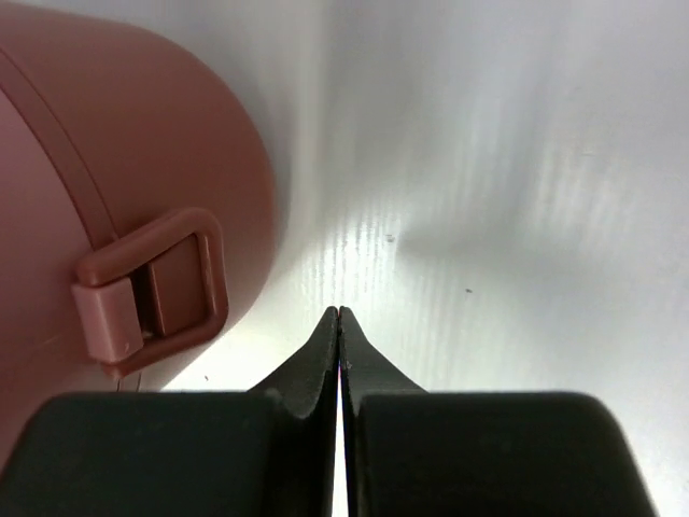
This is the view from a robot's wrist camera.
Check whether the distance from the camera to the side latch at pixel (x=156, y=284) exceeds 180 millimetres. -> No
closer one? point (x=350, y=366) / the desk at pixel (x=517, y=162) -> Point (x=350, y=366)
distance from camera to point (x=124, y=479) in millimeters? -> 30 millimetres
